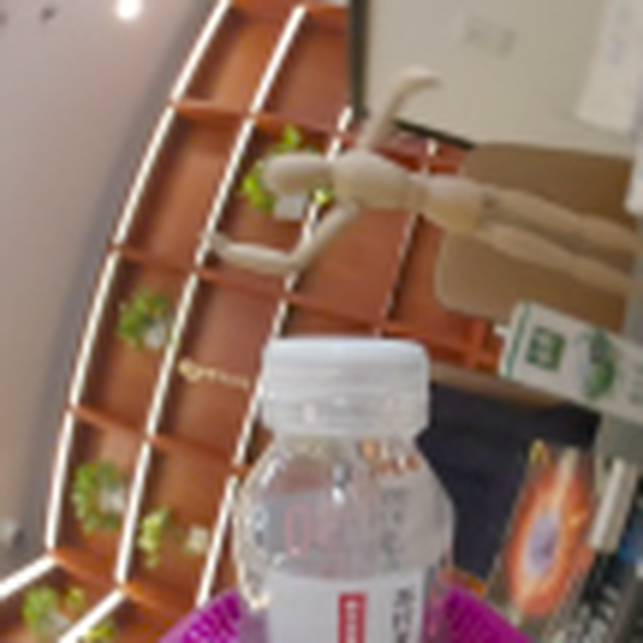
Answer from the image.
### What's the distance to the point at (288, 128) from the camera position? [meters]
roughly 2.27 metres

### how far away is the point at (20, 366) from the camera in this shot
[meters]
roughly 2.03 metres

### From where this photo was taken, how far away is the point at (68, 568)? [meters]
roughly 2.21 metres

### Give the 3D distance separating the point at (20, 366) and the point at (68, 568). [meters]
roughly 1.07 metres

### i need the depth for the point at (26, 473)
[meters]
roughly 2.21 metres

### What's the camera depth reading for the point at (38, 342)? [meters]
roughly 2.12 metres

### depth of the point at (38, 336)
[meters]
roughly 2.11 metres

